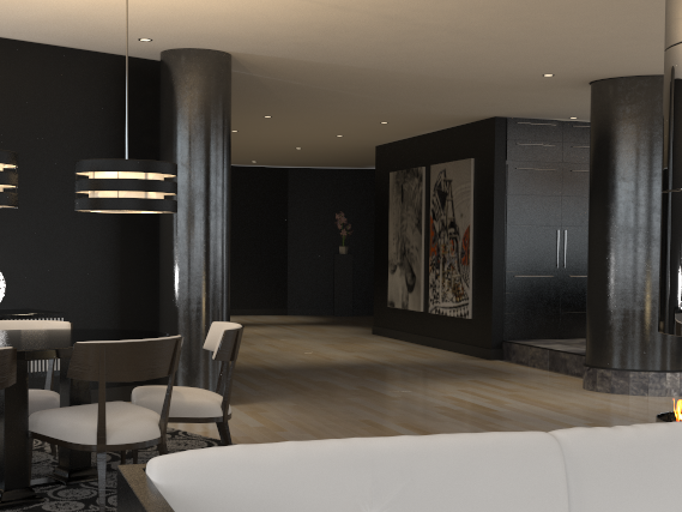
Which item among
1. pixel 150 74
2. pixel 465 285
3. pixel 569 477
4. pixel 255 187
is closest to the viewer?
pixel 569 477

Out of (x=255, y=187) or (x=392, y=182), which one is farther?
(x=255, y=187)

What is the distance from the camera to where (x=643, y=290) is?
9.05 meters

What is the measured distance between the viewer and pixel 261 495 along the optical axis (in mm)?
2205

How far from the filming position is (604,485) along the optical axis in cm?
247

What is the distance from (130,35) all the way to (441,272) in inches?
252

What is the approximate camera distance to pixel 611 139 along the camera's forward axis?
919 cm

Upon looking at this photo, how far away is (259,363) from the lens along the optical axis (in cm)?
1127

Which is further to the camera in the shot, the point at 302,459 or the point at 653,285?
the point at 653,285

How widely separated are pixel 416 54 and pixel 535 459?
612 centimetres

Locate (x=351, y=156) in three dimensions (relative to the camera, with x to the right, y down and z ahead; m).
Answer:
(0.18, -1.60, 17.19)

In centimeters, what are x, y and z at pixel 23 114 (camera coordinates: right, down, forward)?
(-233, -104, 783)

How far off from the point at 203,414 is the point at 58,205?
303 centimetres

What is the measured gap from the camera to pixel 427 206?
1361 centimetres

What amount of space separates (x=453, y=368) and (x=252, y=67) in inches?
156

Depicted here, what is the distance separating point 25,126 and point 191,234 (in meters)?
1.44

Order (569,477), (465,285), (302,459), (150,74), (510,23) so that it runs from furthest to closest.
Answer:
(465,285)
(150,74)
(510,23)
(569,477)
(302,459)

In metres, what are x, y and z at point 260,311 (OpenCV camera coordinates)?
(-1.48, 1.02, 19.45)

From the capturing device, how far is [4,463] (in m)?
4.91

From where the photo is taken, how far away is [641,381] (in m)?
9.04

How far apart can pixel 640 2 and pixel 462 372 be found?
16.6ft

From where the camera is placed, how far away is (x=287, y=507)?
221 cm

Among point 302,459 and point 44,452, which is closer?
point 302,459
